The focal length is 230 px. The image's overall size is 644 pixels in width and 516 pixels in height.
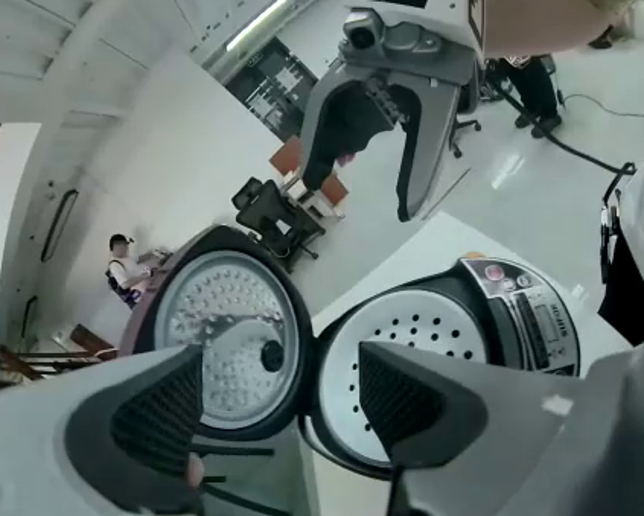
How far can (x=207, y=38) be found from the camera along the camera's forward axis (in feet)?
6.96

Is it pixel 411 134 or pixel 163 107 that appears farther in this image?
pixel 163 107

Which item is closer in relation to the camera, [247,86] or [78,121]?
[78,121]

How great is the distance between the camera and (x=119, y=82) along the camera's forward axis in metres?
1.39

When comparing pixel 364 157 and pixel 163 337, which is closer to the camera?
pixel 163 337

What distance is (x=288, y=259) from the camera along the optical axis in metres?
2.68

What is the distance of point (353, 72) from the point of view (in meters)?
0.14

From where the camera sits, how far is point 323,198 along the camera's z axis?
8.616 feet

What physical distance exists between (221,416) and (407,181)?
303 millimetres

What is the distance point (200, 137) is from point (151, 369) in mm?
2896

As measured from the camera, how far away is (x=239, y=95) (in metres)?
3.85

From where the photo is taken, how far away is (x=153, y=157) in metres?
2.08

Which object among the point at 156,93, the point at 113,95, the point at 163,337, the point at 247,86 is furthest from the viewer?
the point at 247,86

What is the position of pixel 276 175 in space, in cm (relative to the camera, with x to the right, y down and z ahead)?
(-55.1, -102.9, 269.6)

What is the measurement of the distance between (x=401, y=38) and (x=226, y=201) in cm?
284.9

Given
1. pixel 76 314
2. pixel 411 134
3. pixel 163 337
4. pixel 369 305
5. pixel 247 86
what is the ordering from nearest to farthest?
1. pixel 411 134
2. pixel 163 337
3. pixel 369 305
4. pixel 76 314
5. pixel 247 86

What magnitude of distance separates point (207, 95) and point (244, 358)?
2.89 m

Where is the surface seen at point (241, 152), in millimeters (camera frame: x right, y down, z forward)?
(-936, -1259, 2432)

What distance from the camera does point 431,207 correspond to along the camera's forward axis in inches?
69.57

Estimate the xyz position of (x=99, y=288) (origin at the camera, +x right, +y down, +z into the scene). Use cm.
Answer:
(-325.1, 55.8, 244.9)

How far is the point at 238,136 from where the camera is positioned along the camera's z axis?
7.668 feet

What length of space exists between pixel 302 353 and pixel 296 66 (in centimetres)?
555.6

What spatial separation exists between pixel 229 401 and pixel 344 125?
0.33m
